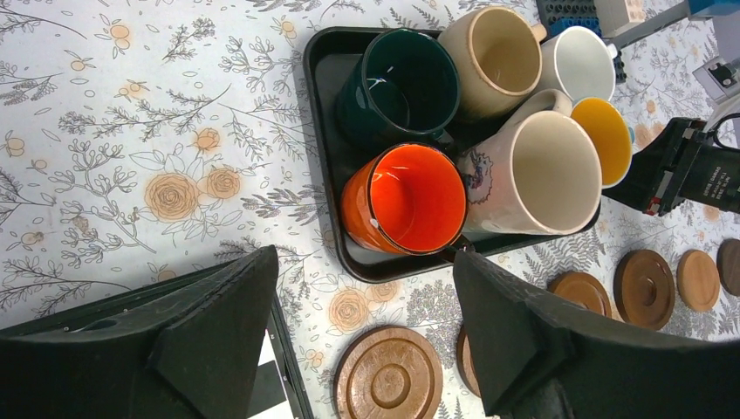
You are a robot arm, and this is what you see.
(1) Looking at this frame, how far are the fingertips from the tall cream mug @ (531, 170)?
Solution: approximately 246 mm
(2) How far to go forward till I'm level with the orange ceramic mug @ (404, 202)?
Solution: approximately 161 mm
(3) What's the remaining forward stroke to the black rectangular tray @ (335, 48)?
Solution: approximately 276 mm
